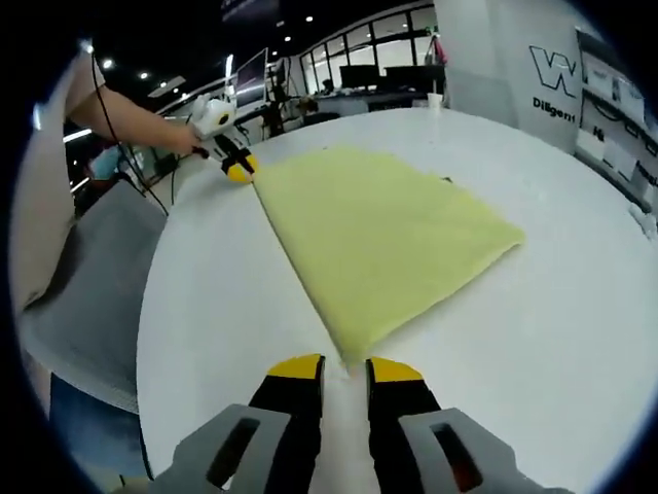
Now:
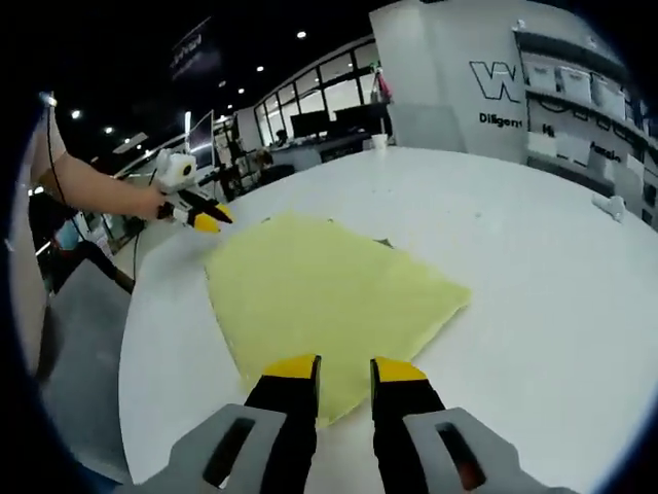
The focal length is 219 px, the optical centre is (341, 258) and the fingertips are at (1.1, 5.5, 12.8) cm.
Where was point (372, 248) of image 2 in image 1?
[432, 184]
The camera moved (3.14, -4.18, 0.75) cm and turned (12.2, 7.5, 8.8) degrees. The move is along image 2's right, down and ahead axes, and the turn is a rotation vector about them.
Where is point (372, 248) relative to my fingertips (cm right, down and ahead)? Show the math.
In image 1: (432, 184)
Lens distortion: too large to triangulate
Estimated depth ≈ 27.8 cm
Right of the camera = (x − centre x) × depth / focal length = (372 − 341) × 27.8 / 219 = 3.9 cm
Down from the camera = (y − centre y) × depth / focal length = (248 − 258) × 27.8 / 219 = -1.3 cm
Offset = (right, down, depth) − fingertips = (3.9, -1.3, 27.8) − (1.1, 5.5, 12.8) = (2.8, -6.8, 15.0) cm
Between the fingers? no
